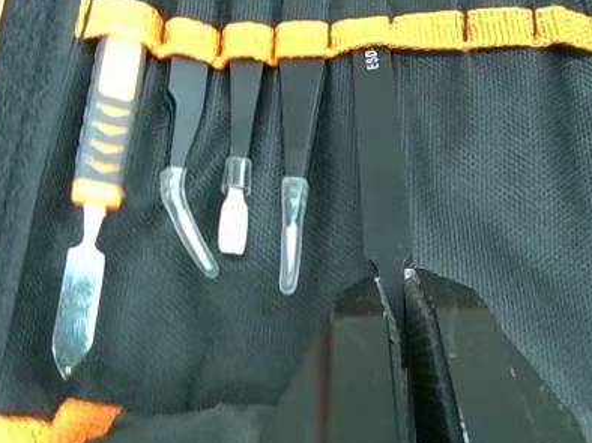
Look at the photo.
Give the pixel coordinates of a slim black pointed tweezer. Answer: (377, 161)
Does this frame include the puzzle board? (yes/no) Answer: No
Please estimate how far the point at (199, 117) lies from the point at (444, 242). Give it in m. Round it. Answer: 0.06 m
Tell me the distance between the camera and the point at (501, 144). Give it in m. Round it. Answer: 0.13 m
